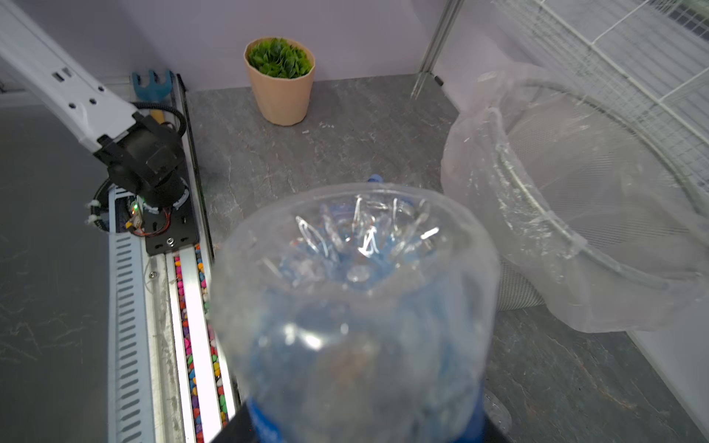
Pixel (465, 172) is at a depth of 26.0 centimetres.
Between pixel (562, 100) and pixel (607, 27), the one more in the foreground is pixel (562, 100).
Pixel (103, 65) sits 50.6 centimetres from the camera.
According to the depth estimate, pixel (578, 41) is 37.5 centimetres from the camera.
